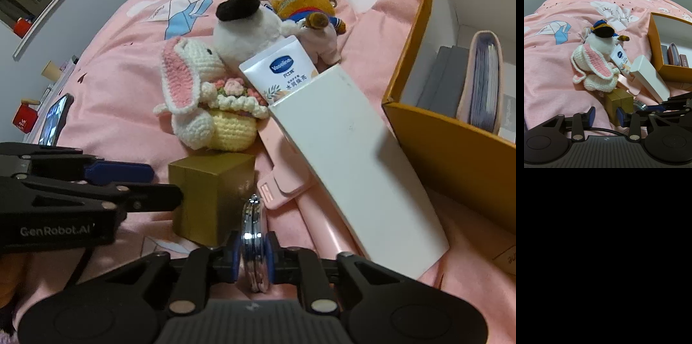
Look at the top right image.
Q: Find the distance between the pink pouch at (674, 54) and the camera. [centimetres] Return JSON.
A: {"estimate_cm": 20.9}
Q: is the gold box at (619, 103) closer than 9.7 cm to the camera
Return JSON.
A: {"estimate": false}
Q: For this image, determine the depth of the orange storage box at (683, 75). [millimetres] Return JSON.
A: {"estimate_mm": 213}
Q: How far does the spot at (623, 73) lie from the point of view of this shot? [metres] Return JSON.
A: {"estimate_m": 0.234}
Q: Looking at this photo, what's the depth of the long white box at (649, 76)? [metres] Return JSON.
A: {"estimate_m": 0.205}
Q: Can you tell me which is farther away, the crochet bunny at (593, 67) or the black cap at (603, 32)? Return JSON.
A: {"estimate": "black cap"}
